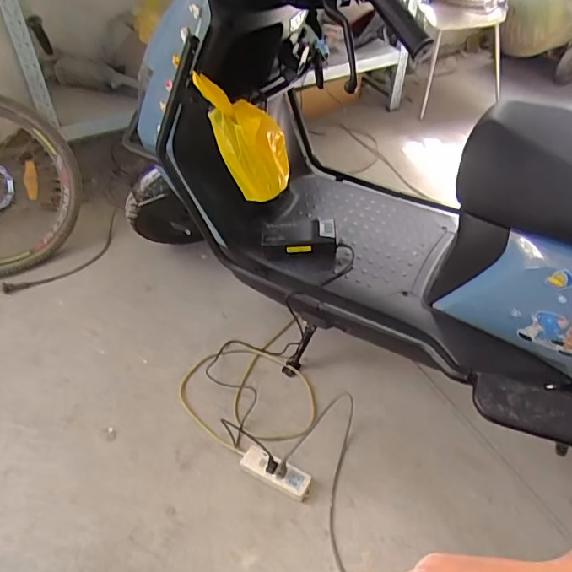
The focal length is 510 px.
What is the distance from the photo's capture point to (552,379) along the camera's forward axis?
932 millimetres

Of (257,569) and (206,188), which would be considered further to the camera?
(206,188)

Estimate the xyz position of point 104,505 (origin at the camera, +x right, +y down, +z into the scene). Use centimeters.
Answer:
(-37.8, 45.7, 105.2)

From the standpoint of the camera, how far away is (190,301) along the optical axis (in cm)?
145.1

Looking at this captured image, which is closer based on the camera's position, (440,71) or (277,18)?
(277,18)

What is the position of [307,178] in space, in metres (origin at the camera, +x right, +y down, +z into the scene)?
(0.056, -0.281, 1.320)

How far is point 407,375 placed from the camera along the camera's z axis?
122.9 cm

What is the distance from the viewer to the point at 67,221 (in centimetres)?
153.2

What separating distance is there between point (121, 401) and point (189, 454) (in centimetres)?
21.3

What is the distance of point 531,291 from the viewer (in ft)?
2.69

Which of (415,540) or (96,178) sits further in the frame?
(96,178)

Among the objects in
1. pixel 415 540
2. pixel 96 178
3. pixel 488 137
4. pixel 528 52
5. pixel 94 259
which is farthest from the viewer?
pixel 528 52

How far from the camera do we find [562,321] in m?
0.81

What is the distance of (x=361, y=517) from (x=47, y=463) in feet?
2.24

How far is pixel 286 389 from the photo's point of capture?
1.24m

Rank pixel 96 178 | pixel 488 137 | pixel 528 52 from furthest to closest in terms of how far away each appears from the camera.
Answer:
pixel 528 52 > pixel 96 178 > pixel 488 137

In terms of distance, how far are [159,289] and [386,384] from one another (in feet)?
2.31

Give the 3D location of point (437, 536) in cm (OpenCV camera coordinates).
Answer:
(31.0, 51.4, 103.6)

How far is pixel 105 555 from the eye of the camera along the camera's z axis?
993mm

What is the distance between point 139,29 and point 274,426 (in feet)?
4.55

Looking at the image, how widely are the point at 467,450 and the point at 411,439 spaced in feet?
0.41

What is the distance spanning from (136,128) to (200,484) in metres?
0.79

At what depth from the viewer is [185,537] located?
40.02 inches
